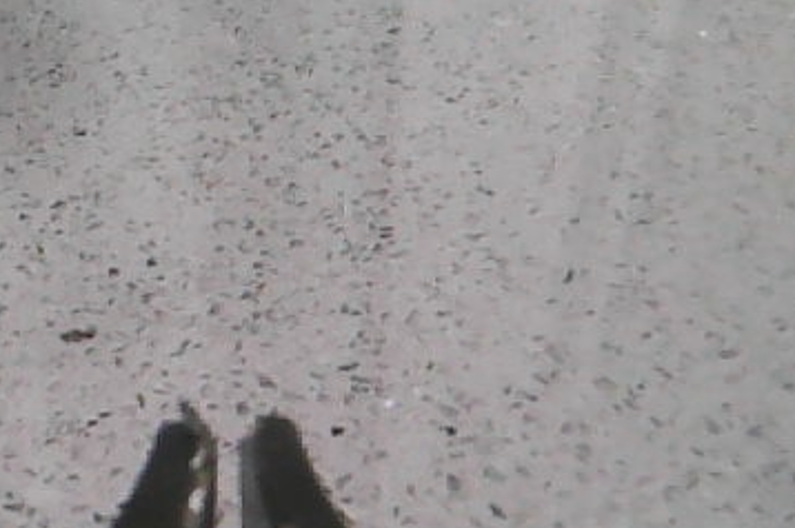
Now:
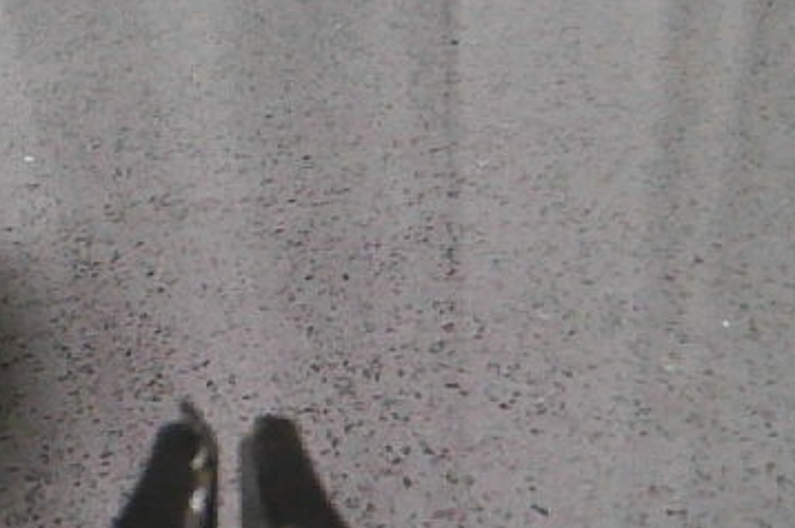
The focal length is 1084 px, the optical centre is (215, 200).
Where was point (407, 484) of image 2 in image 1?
[335, 167]
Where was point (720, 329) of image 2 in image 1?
[696, 38]
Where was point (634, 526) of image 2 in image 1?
[589, 208]
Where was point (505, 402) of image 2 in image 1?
[451, 97]
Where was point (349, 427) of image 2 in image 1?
[273, 115]
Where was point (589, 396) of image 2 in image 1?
[546, 93]
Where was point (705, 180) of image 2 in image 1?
out of view
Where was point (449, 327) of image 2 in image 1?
[394, 30]
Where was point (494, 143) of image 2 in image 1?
out of view
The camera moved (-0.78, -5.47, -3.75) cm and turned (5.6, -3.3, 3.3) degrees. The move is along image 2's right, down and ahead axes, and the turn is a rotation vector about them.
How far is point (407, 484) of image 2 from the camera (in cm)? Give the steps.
Same point in image 1: (335, 167)
Lens distortion: small
Without the rotation = (335, 167) rotated by (-5.6, 3.3, -3.3) degrees = (400, 264)
Shift in y = 264 − 484 = -220 px
Pixels from centre = 264 − 200 = 64 px
Depth = (focal length × move down − pixels from centre × move ahead) ÷ shift = (1084 × (-5.47) − 64 × (-3.75)) ÷ (-220) = (-5929.48 − (-240)) ÷ (-220) = -5689.48 ÷ (-220) = 25.9 cm
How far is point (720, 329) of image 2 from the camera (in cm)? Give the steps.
Same point in image 1: (696, 38)
Lens distortion: small
Without the rotation = (696, 38) rotated by (-5.6, 3.3, -3.3) degrees = (760, 113)
Shift in y = 113 − 329 = -216 px
Pixels from centre = 113 − 200 = -87 px
Depth = (focal length × move down − pixels from centre × move ahead) ÷ shift = (1084 × (-5.47) − (-87) × (-3.75)) ÷ (-216) = (-5929.48 − 326.25) ÷ (-216) = -6255.73 ÷ (-216) = 29.0 cm
